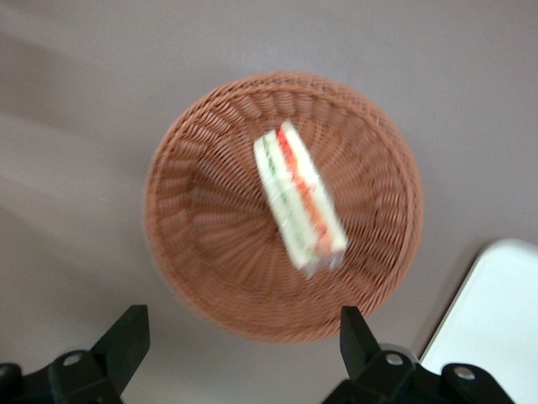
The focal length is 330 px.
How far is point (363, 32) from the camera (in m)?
0.347
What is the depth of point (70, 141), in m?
0.387
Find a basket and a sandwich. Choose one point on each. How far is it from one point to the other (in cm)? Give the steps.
Basket: at (193, 243), depth: about 39.4 cm
Sandwich: at (299, 197), depth: about 29.0 cm
Difference in the image plane: about 13.0 cm
Depth difference = 39.4 - 29.0 = 10.4 cm
Total distance = sqrt(difference in the image plane^2 + depth difference^2) = sqrt(13.0^2 + 10.4^2) = 16.6 cm
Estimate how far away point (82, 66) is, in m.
0.367
